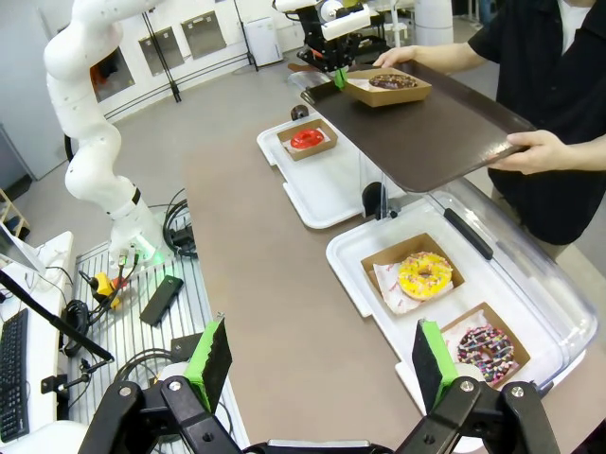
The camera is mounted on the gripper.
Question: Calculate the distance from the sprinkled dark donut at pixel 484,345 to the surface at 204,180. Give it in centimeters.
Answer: Roughly 80.6 centimeters.

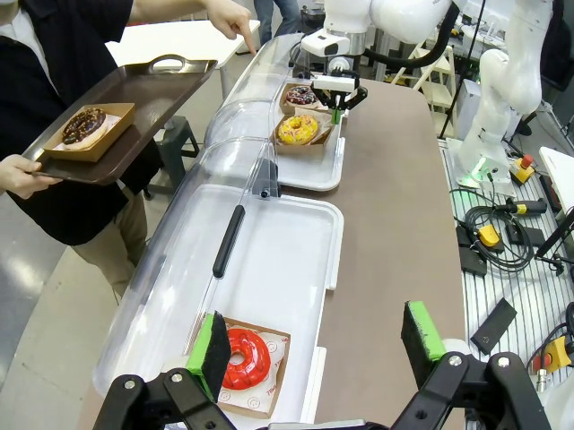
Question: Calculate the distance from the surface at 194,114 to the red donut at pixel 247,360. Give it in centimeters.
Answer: Roughly 222.9 centimeters.

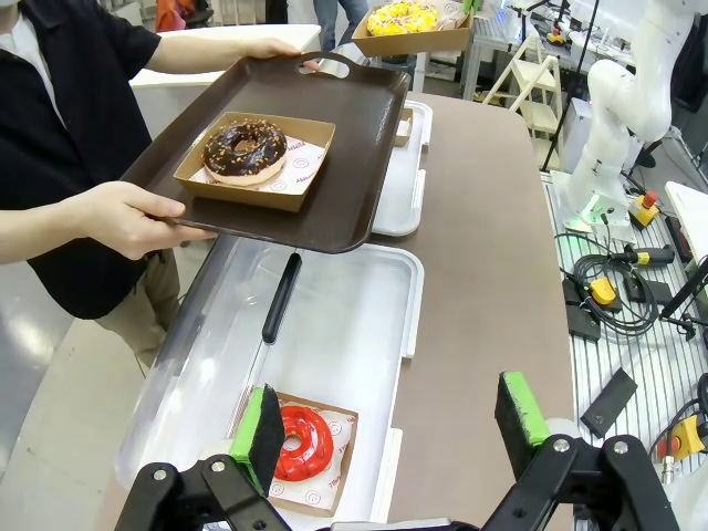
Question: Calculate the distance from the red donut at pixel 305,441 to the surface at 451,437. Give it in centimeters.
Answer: Roughly 18.4 centimeters.

